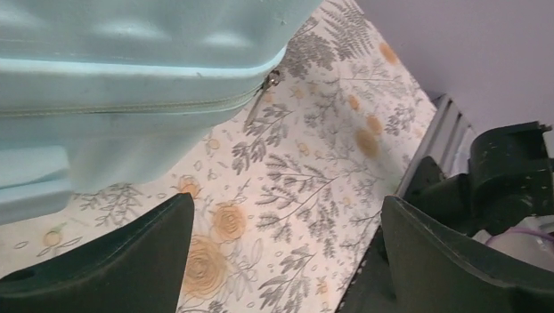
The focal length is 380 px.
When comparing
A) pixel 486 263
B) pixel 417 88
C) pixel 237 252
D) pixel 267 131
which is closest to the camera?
pixel 486 263

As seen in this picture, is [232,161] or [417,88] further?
[417,88]

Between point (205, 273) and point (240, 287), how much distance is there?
29 mm

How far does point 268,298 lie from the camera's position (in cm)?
27.9

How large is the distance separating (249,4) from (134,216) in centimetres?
17.9

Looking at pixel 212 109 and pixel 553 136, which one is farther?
pixel 553 136

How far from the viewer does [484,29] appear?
588 millimetres

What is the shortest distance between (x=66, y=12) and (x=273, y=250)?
24.1 cm

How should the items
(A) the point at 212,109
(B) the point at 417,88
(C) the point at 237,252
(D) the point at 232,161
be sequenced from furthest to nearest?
(B) the point at 417,88 > (D) the point at 232,161 > (C) the point at 237,252 > (A) the point at 212,109

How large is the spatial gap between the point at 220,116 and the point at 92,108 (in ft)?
0.17

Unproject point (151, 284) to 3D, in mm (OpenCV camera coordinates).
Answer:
(-34, 35, 105)

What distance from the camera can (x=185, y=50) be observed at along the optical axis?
0.383ft

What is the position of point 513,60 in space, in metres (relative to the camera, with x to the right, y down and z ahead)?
(0.378, -0.153, 0.589)

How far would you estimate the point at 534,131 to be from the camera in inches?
13.66

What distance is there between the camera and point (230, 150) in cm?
31.6

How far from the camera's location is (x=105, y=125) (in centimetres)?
13.5

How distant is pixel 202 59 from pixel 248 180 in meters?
0.20

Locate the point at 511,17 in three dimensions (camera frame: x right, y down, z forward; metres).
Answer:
(0.358, -0.213, 0.562)

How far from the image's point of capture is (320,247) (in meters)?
0.33

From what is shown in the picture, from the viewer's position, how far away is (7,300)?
5.3 cm

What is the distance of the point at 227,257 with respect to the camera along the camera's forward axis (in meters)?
0.27

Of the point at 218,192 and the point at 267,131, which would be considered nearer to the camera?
the point at 218,192

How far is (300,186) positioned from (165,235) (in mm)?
239
